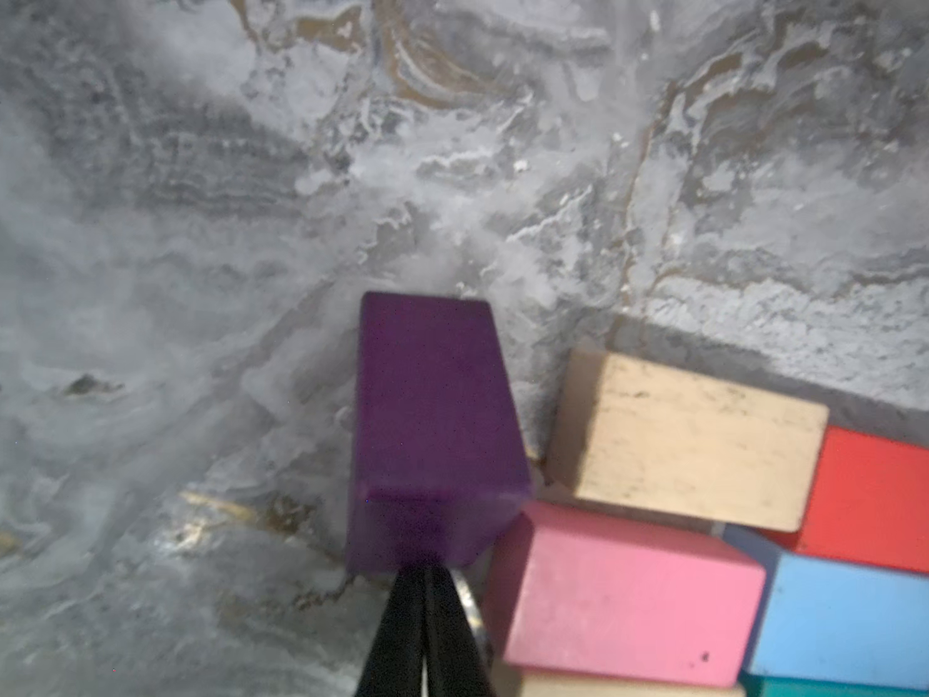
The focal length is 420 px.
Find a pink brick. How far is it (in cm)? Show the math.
Position in the image: (612, 597)
Edge pixels: (489, 576), (751, 627)
Apparent span = sqrt((751 - 489)**2 + (627 - 576)**2) = 267 px
Real span ~ 6.3 cm
Depth = focal length * real span / apparent span = 420 * 6.3 / 267 = 9.9 cm
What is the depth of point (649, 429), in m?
0.089
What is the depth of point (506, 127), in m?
0.092
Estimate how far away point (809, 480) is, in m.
0.098
